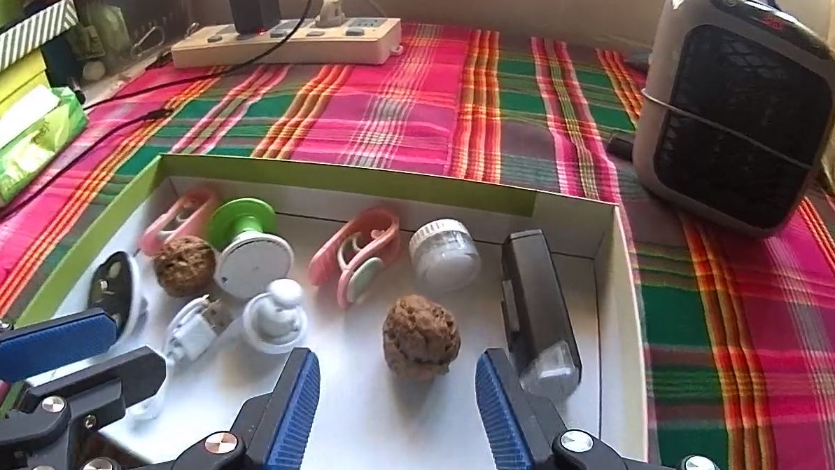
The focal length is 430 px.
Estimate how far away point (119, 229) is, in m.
0.193
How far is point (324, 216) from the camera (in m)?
0.216
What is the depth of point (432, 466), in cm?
13.4
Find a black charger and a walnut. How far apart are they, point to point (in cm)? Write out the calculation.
Black charger: at (253, 1), depth ≈ 37.1 cm
Walnut: at (422, 335), depth ≈ 14.1 cm
Offset in the image plane ≈ 32.2 cm
Depth offset = 37.1 − 14.1 = 23.0 cm
Distance = √(offset in the image plane² + depth offset²) = √(32.2² + 23.0²) = 39.6 cm
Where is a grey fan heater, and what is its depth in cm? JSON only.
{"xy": [740, 104], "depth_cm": 15.6}
